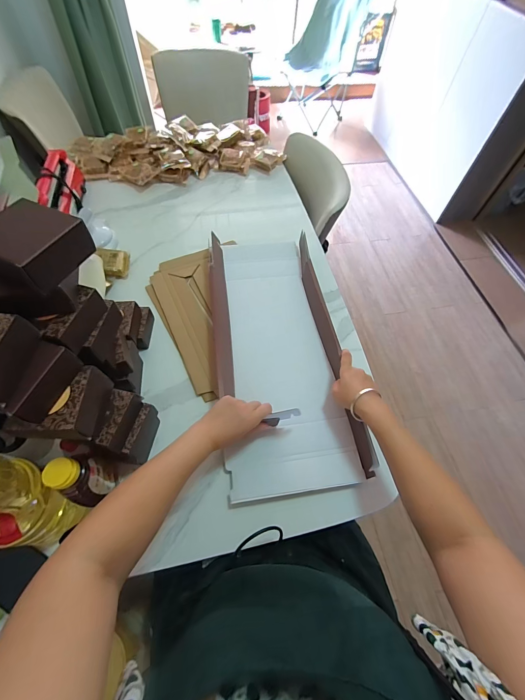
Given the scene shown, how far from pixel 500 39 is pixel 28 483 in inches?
101.55

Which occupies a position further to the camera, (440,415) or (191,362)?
(440,415)

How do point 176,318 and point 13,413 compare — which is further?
point 176,318

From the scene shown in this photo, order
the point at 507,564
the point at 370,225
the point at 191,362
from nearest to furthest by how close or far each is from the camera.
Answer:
the point at 507,564
the point at 191,362
the point at 370,225

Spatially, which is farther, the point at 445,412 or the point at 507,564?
the point at 445,412

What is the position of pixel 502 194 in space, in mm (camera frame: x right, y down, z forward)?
(1566, -1014, 1931)

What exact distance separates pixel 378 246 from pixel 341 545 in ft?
5.906

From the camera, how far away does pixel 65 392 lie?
37.8cm

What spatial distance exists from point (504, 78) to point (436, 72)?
0.552m

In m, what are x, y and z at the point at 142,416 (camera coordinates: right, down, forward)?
(-0.204, 0.112, 0.503)

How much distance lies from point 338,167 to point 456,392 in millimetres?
1137

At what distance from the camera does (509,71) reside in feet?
4.931

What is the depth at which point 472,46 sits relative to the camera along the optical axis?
1647 millimetres

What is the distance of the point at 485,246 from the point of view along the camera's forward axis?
1.944m

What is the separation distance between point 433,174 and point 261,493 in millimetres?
2711

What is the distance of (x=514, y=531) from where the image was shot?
113.5 cm

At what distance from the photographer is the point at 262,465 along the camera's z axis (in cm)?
53.2

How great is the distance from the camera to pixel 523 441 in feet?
4.257

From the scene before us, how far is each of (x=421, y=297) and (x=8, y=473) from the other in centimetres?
188.6

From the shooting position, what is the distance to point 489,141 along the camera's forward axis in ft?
5.551

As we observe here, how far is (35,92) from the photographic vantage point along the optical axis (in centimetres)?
121.0

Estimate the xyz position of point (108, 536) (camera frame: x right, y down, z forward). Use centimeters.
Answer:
(-15.6, 18.9, 30.0)

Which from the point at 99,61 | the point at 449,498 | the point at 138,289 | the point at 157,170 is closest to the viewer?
the point at 449,498
